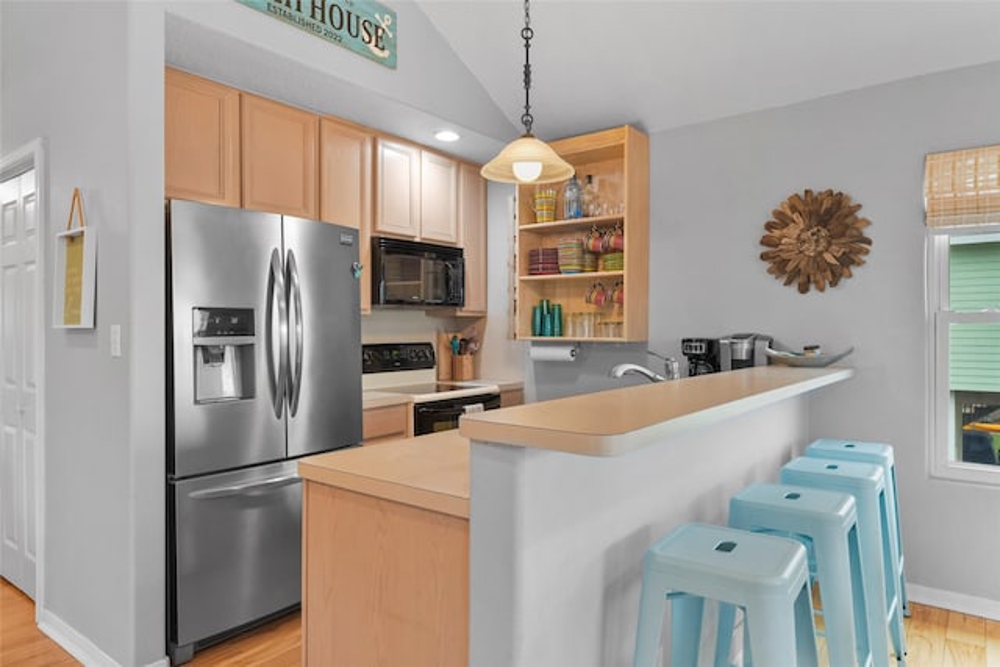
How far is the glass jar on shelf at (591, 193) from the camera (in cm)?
384.4
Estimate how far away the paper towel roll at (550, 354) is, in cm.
387.9
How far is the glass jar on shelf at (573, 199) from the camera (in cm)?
376.8
